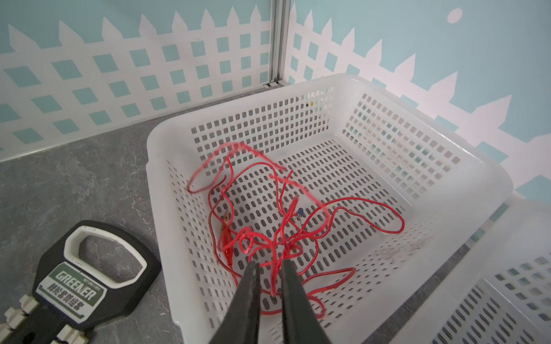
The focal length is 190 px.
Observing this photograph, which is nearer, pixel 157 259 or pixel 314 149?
pixel 157 259

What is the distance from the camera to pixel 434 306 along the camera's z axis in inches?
5.17

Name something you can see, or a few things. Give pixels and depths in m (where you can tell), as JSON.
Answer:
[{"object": "socket set rack", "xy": [74, 283], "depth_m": 0.207}, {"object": "red cables", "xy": [276, 254]}]

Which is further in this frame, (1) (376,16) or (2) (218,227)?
(1) (376,16)

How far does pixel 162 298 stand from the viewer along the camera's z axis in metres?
0.21

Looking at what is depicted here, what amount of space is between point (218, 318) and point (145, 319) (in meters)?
0.12

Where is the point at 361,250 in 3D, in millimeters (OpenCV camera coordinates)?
(118, 105, 249)

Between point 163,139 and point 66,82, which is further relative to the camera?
point 66,82

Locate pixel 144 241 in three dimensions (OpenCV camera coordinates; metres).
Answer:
(-0.164, 0.095, 0.252)

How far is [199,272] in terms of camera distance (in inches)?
5.96

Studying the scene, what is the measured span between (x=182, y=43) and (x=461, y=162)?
526 mm

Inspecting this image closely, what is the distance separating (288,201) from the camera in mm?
292

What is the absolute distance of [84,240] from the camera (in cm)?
24.6

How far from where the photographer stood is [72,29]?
12.77 inches

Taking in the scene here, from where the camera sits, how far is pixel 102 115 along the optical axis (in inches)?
16.72

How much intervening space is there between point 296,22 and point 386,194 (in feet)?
1.36

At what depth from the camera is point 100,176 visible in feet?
1.02

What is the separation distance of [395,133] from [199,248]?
30.9 centimetres
